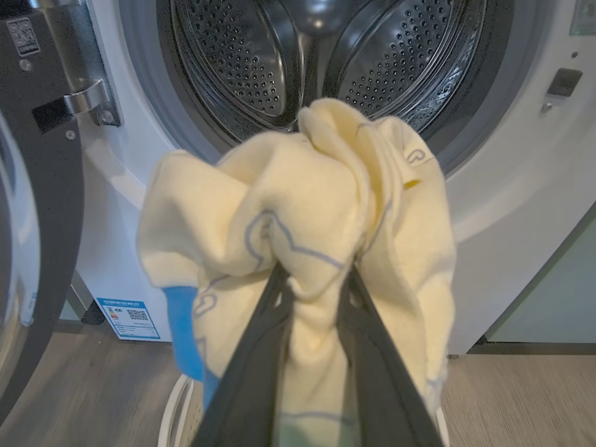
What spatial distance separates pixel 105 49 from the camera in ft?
0.87

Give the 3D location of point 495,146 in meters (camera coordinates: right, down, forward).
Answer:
(0.194, -0.076, 0.307)

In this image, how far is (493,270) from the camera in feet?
1.31

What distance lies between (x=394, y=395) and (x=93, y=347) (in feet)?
2.16

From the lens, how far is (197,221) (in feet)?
0.30

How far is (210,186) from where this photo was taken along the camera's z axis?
0.317 ft

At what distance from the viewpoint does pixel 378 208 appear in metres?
0.09

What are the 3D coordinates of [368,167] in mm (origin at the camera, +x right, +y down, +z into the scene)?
(21, -17, 98)

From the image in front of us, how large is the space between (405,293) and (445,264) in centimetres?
2.5

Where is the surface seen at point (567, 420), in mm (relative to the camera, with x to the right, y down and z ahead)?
(459, 338, 510)

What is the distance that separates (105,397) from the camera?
0.51 meters

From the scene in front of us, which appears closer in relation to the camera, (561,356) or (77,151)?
(77,151)

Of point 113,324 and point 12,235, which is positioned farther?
point 113,324

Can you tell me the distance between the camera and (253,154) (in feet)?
0.32

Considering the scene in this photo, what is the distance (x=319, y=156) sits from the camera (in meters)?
0.09

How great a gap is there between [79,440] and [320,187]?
0.59m

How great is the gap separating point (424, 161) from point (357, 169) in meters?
0.04

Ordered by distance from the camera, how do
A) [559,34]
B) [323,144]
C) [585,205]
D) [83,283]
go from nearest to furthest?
[323,144], [559,34], [585,205], [83,283]

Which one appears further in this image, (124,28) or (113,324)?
(113,324)

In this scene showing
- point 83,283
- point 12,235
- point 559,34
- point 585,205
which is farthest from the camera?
point 83,283

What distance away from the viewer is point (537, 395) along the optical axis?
1.773ft

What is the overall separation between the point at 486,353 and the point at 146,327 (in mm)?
606
